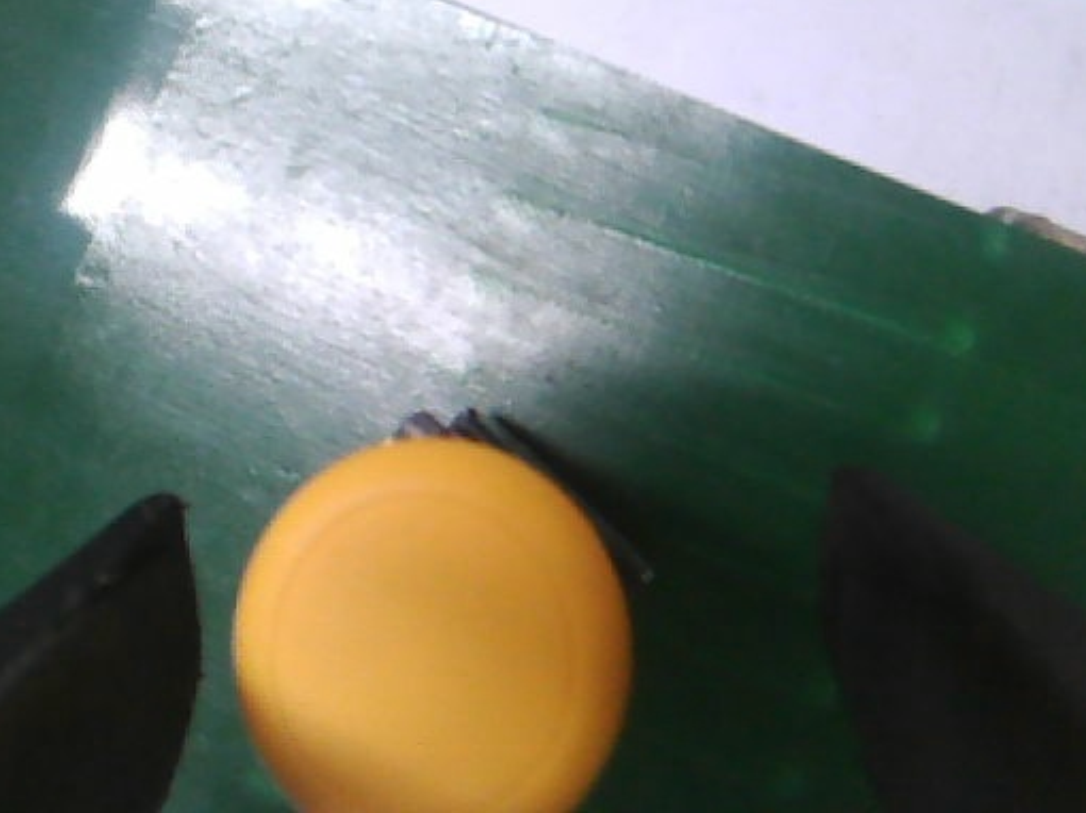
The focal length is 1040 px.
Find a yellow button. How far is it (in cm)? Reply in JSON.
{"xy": [433, 626], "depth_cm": 9.9}
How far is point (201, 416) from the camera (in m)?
0.17
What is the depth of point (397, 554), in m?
0.10
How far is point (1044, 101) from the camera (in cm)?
23.2
